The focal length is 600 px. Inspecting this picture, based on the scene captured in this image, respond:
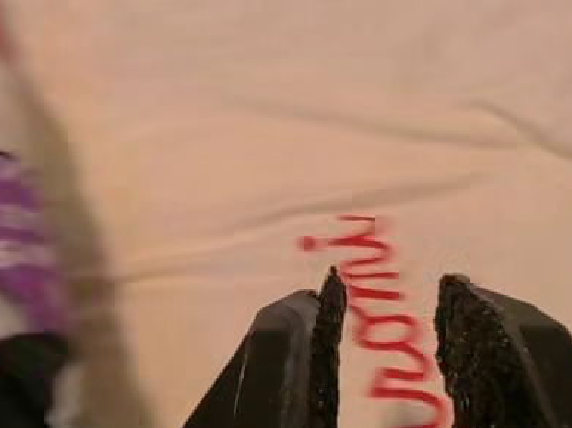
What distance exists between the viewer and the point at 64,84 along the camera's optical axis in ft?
1.03

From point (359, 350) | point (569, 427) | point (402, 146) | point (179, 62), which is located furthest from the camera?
point (179, 62)

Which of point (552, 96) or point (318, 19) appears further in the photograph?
point (318, 19)

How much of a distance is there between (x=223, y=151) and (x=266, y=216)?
0.04 meters

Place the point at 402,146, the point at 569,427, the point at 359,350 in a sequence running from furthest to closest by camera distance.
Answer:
the point at 402,146
the point at 359,350
the point at 569,427

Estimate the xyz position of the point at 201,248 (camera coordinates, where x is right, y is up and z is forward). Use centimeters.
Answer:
(-3.3, -1.4, 23.8)

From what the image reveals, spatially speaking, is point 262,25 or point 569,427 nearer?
point 569,427

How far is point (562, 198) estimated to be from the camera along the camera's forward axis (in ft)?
0.72

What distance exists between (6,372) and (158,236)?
0.09m

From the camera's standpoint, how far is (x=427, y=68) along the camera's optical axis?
277 millimetres

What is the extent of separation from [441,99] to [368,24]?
6.5cm

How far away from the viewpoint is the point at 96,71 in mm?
317

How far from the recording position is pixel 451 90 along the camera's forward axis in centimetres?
26.7

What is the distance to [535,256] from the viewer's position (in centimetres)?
20.8

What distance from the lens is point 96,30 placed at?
33.7cm

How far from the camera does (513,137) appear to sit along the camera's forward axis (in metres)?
0.24

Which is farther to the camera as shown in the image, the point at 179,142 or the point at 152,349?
the point at 179,142

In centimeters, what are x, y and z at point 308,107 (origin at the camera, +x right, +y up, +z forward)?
(1.1, 4.9, 27.6)

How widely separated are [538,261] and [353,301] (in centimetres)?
6.8

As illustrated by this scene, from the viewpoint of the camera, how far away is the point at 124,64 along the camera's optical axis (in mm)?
316

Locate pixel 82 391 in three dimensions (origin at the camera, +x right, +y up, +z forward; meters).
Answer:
(-0.072, -0.063, 0.210)

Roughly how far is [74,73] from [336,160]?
0.15m

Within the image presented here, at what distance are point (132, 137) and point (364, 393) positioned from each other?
0.16m
